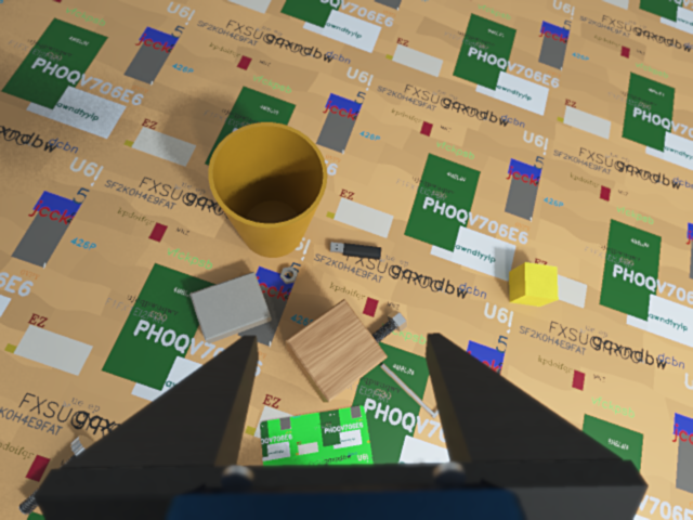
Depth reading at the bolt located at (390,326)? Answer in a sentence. That's 38.6 centimetres.
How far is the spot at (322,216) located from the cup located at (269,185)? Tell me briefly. About 5.8 centimetres, straight-line.
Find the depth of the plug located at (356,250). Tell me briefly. 40.4 centimetres or so.
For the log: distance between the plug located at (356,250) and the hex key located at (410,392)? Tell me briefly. Roughly 13.1 centimetres.
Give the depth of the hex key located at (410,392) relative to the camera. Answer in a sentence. The depth is 37.9 centimetres.
